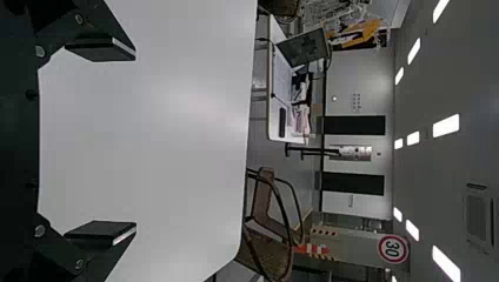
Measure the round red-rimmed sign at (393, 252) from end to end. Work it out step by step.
Physical size ≈ 45.4 cm
Edges: (393, 235), (393, 263)
Apparent size = 263 - 235 = 28 px
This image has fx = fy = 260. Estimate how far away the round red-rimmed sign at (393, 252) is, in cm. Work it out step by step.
Depth = focal length × physical size / apparent size = 260 × 45.4 / 28 = 421.6 cm
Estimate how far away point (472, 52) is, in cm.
374.9
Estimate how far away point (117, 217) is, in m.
0.285
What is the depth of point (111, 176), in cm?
27.8
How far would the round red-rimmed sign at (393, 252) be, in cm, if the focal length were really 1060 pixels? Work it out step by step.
Depth = focal length × physical size / apparent size = 1060 × 45.4 / 28 = 1718.7 cm
